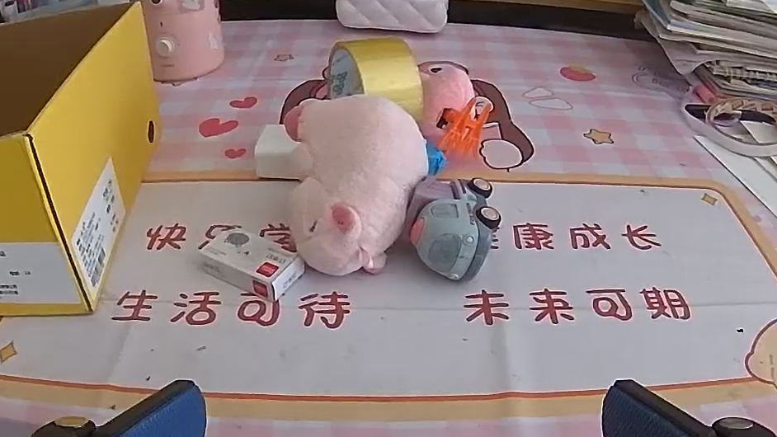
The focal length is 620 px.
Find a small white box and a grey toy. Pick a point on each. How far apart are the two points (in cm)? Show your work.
Small white box: pixel (251, 270), depth ~ 33.2 cm
Grey toy: pixel (451, 232), depth ~ 32.5 cm
Offset in the image plane ~ 11.1 cm
Depth offset = 33.2 - 32.5 = 0.7 cm
Distance = sqrt(offset in the image plane**2 + depth offset**2) = sqrt(11.1**2 + 0.7**2) = 11.1 cm
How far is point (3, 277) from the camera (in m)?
0.292
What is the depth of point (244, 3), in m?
0.742
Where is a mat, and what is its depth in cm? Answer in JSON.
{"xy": [589, 350], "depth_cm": 31.0}
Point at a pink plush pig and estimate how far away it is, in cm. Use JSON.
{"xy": [354, 179], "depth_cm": 32.9}
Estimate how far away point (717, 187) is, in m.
0.441
